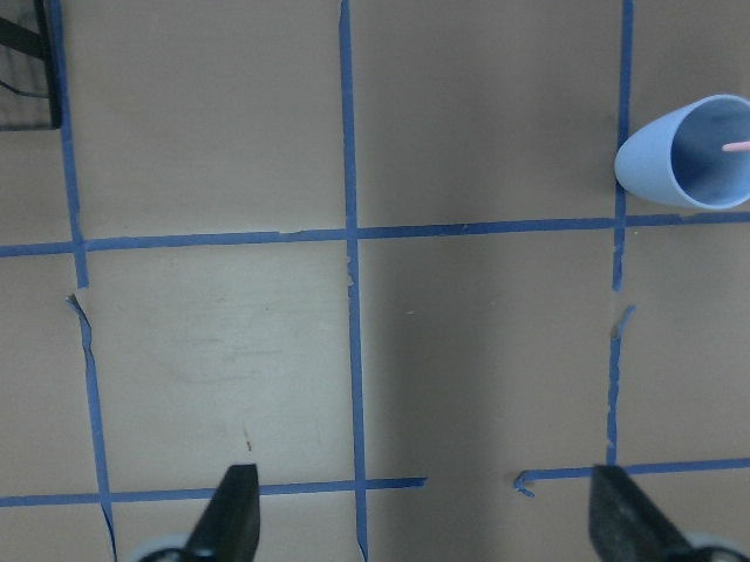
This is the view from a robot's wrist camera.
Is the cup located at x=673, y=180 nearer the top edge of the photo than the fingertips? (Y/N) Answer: Y.
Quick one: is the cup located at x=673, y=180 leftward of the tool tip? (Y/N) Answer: N.
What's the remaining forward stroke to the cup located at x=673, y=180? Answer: Around 0.231 metres forward.
